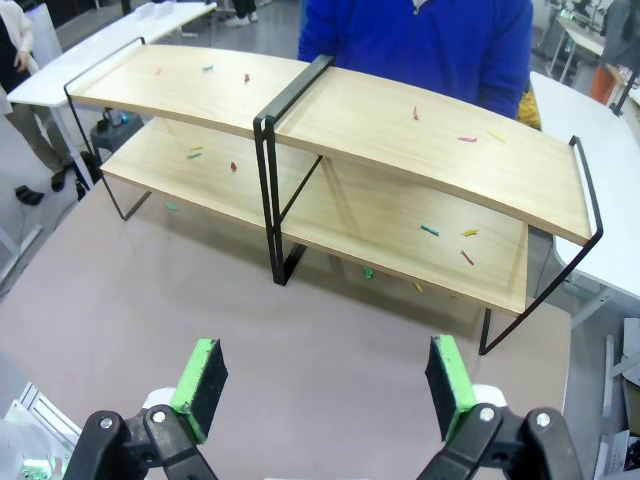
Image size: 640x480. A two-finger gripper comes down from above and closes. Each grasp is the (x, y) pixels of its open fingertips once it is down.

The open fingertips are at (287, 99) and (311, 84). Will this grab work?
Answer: No

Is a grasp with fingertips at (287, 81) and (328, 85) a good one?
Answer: Yes

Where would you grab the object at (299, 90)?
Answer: [[266, 99], [311, 108]]

